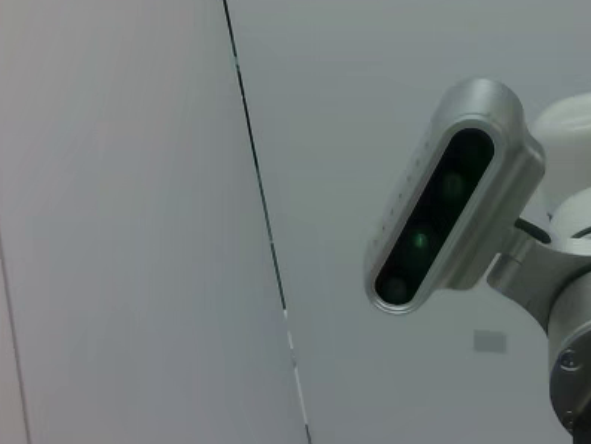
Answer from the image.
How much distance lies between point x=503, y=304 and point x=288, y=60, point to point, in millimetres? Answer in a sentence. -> The actual distance between point x=503, y=304 and point x=288, y=60 is close to 330 mm.
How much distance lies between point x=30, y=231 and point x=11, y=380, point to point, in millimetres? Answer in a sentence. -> The actual distance between point x=30, y=231 and point x=11, y=380 is close to 102 mm.
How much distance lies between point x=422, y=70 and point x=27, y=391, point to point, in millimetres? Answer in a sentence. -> The actual distance between point x=422, y=70 and point x=27, y=391 is close to 511 mm.
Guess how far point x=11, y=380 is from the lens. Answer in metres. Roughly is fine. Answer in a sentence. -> Point x=11, y=380 appears at a camera distance of 0.54 m.
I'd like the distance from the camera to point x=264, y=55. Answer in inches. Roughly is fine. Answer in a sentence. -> The z-distance from the camera to point x=264, y=55 is 38 in.
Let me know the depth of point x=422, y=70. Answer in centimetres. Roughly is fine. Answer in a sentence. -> Point x=422, y=70 appears at a camera distance of 89 cm.
